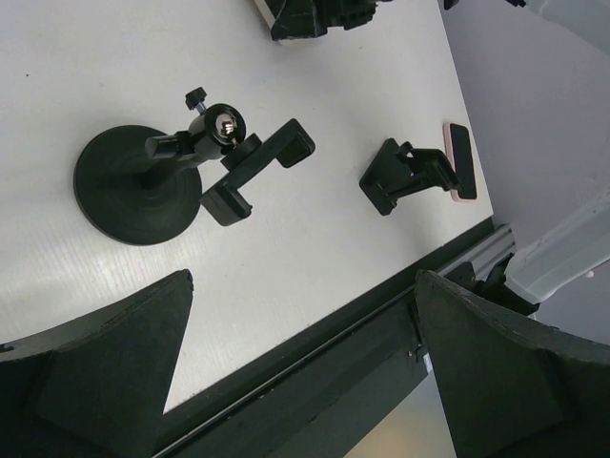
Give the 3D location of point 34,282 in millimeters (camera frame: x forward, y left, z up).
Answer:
(292, 215, -38)

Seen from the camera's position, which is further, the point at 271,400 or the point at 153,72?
the point at 271,400

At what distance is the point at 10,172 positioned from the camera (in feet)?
0.952

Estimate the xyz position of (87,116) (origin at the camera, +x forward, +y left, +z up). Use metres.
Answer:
(0.328, 0.195, 0.105)

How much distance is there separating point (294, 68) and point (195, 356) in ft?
1.205

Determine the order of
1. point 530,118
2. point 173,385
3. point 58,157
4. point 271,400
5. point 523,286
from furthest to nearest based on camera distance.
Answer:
point 530,118, point 523,286, point 271,400, point 173,385, point 58,157

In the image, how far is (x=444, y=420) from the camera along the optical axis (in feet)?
1.955

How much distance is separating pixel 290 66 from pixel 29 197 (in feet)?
1.087

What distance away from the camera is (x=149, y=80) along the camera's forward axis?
0.366 metres

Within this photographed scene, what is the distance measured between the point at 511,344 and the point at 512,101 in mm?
814

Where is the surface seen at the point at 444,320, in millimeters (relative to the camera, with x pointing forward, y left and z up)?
(117, -43, -27)

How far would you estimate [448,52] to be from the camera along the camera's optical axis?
2.444ft

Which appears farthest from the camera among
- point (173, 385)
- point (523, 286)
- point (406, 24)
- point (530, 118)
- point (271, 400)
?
point (530, 118)

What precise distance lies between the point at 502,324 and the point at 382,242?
47.0 cm

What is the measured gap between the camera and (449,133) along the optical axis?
0.692 meters

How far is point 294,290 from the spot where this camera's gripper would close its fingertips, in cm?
30.2

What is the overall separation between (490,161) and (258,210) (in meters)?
0.606

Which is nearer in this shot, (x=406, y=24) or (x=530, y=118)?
(x=406, y=24)

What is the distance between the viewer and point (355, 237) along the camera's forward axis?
1.704 feet

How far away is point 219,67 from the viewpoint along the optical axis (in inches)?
16.39

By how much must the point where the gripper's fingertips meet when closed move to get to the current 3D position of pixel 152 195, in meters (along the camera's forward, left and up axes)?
(0.191, 0.140, 0.054)

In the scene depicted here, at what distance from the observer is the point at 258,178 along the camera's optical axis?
43.3cm

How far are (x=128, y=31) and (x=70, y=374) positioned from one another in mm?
383

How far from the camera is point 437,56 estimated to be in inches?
28.18

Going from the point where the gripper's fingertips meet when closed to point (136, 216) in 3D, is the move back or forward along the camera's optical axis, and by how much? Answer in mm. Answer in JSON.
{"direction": "forward", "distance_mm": 183}

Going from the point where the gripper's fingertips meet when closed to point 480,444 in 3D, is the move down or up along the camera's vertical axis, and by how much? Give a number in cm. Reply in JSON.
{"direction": "down", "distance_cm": 3.5}
